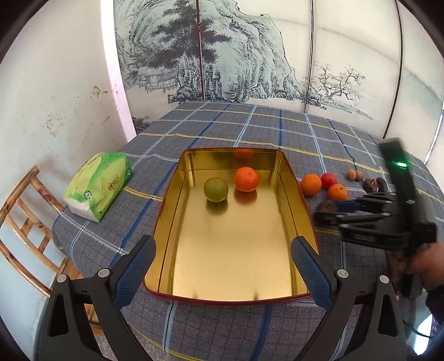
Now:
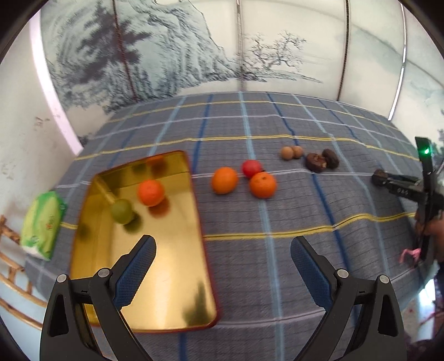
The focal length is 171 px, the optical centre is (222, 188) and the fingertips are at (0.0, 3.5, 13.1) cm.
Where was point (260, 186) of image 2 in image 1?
[338, 194]
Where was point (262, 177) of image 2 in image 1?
[340, 187]
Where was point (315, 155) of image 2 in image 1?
[373, 180]
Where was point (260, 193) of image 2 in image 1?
[338, 200]
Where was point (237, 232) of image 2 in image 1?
[318, 226]
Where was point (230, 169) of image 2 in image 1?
[316, 176]
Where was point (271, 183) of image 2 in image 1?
[345, 193]
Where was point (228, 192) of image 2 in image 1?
[313, 194]
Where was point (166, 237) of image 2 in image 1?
[254, 223]
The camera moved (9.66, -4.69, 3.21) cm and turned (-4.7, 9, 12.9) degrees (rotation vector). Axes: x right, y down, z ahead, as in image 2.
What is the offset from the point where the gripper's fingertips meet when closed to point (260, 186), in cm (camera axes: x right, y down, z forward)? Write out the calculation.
Match in image 1: (338, 194)
Lens distortion: too large to triangulate
Estimated depth ≈ 23.1 cm
Right of the camera = (x - centre x) * depth / focal length = (260 - 222) * 23.1 / 171 = 5.1 cm
Down from the camera = (y - centre y) * depth / focal length = (186 - 188) * 23.1 / 171 = -0.3 cm
From the fingertips = (right, down, depth) - fingertips = (5.1, -0.3, 23.1) - (0.0, 3.5, 13.1) = (5.1, -3.8, 10.0) cm
Between the fingers? no
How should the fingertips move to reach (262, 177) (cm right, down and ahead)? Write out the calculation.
Match in image 1: (340, 187)
Lens distortion: too large to triangulate
Estimated depth ≈ 23.6 cm
Right of the camera = (x - centre x) * depth / focal length = (262 - 222) * 23.6 / 171 = 5.5 cm
Down from the camera = (y - centre y) * depth / focal length = (177 - 188) * 23.6 / 171 = -1.5 cm
From the fingertips = (right, down, depth) - fingertips = (5.5, -1.5, 23.6) - (0.0, 3.5, 13.1) = (5.5, -5.0, 10.5) cm
Between the fingers? no
